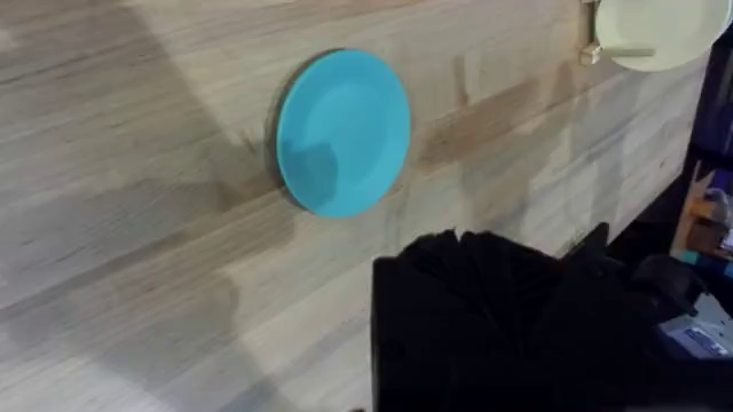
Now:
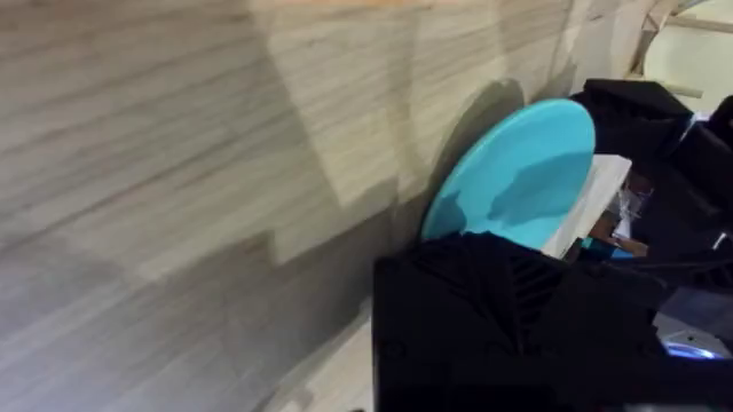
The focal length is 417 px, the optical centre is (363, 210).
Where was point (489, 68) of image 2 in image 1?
[320, 29]
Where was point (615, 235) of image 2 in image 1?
[725, 246]
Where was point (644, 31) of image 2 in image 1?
[588, 4]
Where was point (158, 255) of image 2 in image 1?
[48, 114]
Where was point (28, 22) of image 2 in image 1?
out of view
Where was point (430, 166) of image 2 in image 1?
[272, 96]
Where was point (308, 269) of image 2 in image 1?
[168, 152]
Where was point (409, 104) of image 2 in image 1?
[232, 50]
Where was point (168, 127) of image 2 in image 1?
[41, 46]
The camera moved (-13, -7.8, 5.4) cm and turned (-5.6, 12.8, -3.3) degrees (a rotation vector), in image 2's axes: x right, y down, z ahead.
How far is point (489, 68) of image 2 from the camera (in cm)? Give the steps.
Match in image 1: (320, 29)
Lens distortion: small
With the camera's turn undone = (320, 29) rotated by (5.6, -12.8, 3.3) degrees = (230, -38)
Disparity in x = 230 - 489 = -259 px
Pixels from centre = 230 - 363 = -133 px
Depth = (focal length × move right - pixels from centre × move ahead) / disparity = (417 × (-13) - (-133) × 5.4) / (-259) = (-5421 - (-718.2)) / (-259) = -4702.8 / (-259) = 18.2 cm
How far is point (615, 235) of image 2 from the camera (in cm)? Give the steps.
Match in image 1: (725, 246)
Lens distortion: small
With the camera's turn undone = (725, 246) rotated by (5.6, -12.8, 3.3) degrees = (584, 218)
Disparity in x = 584 - 615 = -31 px
Pixels from centre = 584 - 363 = 221 px
Depth = (focal length × move right - pixels from centre × move ahead) / disparity = (417 × (-13) - 221 × 5.4) / (-31) = (-5421 - 1193.4) / (-31) = -6614.4 / (-31) = 213.4 cm
